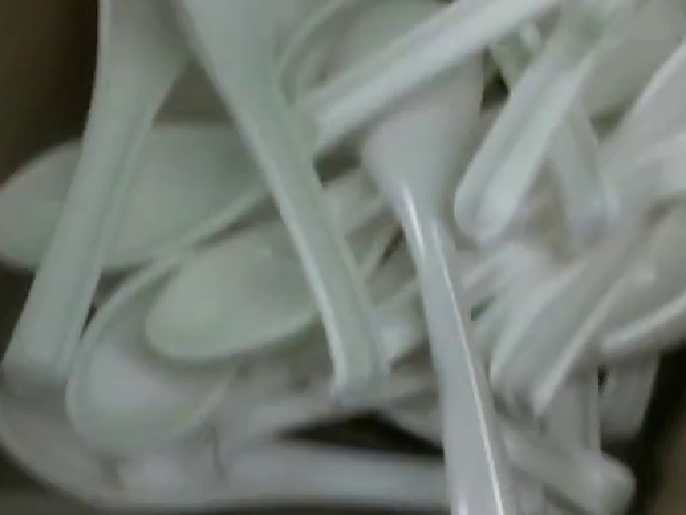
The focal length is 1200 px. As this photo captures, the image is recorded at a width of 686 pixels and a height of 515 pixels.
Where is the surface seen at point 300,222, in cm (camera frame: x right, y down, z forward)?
(-1.0, -0.8, 27.2)

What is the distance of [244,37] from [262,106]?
0.017 metres

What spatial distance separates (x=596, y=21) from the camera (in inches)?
10.93

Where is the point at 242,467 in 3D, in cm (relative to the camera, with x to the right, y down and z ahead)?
(-2.4, 5.0, 28.0)

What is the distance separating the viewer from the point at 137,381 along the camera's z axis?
273 mm

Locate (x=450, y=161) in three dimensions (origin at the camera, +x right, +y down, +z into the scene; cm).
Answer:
(2.4, -2.1, 27.5)

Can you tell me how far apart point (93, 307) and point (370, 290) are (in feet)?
0.210

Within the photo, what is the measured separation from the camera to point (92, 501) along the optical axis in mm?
276

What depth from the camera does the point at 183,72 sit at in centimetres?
28.7

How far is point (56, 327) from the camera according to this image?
27.1cm

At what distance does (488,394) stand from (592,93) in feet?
0.236

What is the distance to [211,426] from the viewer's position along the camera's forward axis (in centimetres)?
28.0

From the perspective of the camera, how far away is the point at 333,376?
0.878 ft

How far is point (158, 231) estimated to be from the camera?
278 mm

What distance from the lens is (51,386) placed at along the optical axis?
26.8 cm

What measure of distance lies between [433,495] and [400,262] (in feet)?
0.179

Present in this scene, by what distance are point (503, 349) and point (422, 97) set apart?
60 mm
